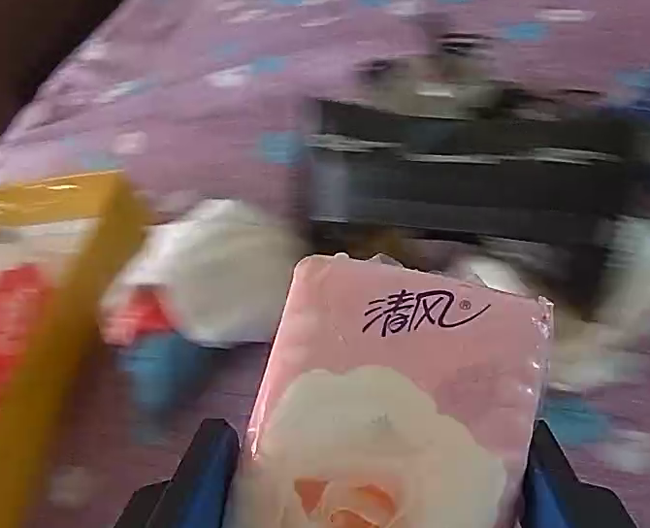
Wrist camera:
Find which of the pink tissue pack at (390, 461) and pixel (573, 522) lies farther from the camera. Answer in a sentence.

Between pixel (573, 522) and the pink tissue pack at (390, 461), the one that lies farther from the camera is the pink tissue pack at (390, 461).

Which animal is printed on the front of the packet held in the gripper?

None; it shows a flower.

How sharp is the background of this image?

It is noticeably blurred.

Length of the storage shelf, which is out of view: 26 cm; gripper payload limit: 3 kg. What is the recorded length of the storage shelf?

The recorded length of the storage shelf is 26 cm.

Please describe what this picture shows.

A gripper with black and blue fingers holds a pink packet bearing a white flower design above a patterned purple cloth, with a dark box-like object, a yellow-edged package and other blurred items around it.

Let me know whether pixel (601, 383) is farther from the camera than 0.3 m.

Nope

